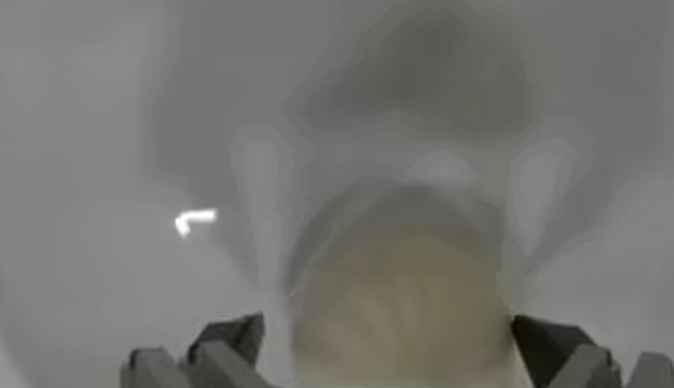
> Estimate depth: the plate @ (67,102). [m]
0.226
> Along the viewing direction, how far away is pixel (211,255) in m?
0.246
> What distance is pixel (183,170) from the camera at in m?
0.239
> Find the real distance, not the image one, between the plate @ (67,102) and pixel (183,170). [m]
0.045
> distance from camera to pixel (413,116) in m?
0.242
> depth from camera for pixel (573,192)
[m]
0.251
> How far is it from pixel (573,192) over to pixel (308,205) in m?
0.101
